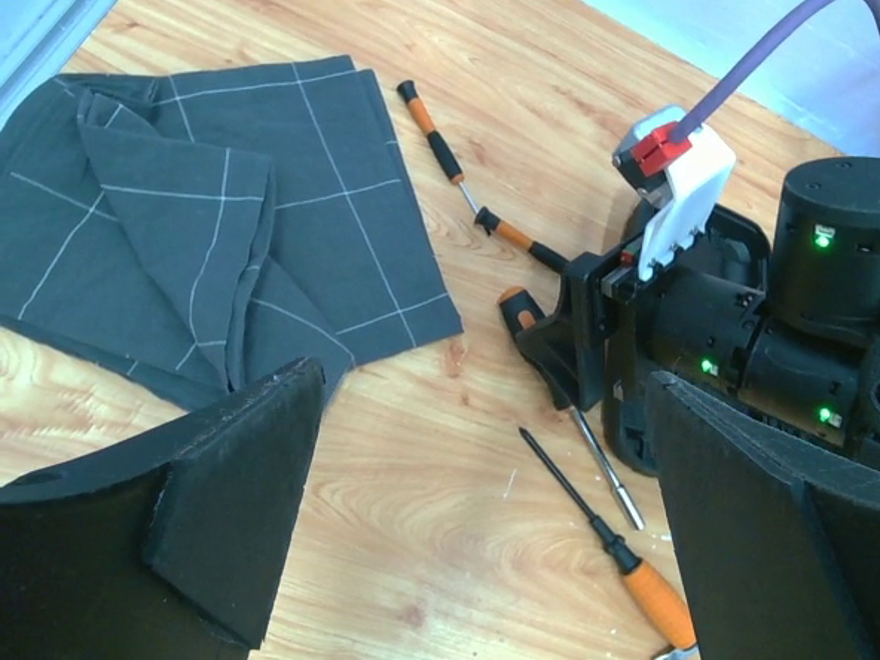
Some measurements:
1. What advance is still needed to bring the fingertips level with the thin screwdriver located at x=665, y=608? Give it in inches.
0.6
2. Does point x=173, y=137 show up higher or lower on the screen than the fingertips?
higher
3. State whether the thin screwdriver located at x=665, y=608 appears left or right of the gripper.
right
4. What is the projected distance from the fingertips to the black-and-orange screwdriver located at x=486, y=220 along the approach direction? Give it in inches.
10.3
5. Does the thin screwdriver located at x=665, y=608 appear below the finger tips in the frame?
yes
